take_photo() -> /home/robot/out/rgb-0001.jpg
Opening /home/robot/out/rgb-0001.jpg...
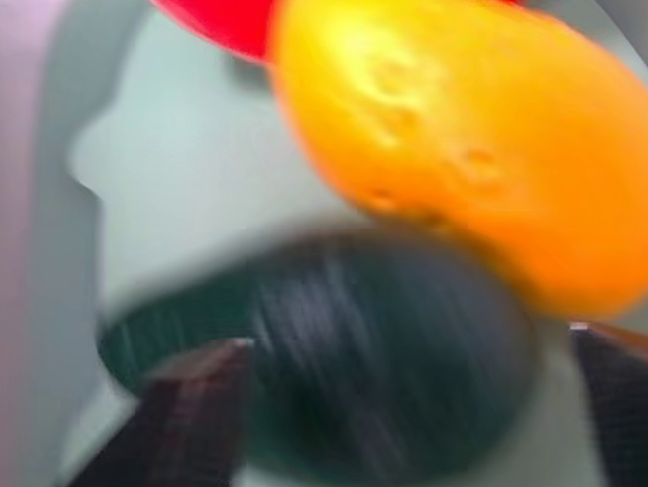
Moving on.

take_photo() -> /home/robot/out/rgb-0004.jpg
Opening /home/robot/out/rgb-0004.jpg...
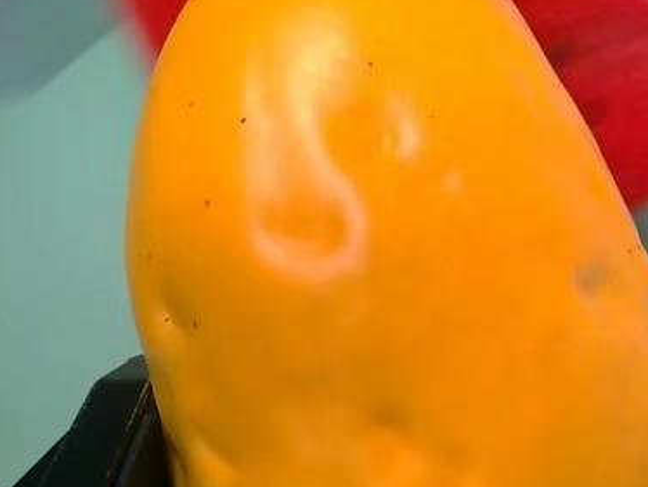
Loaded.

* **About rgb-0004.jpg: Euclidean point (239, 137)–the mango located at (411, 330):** 0.02 metres
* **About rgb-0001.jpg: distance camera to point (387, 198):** 0.15 metres
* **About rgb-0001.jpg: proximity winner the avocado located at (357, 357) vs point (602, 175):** the avocado located at (357, 357)
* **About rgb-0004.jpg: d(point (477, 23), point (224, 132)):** 0.03 metres
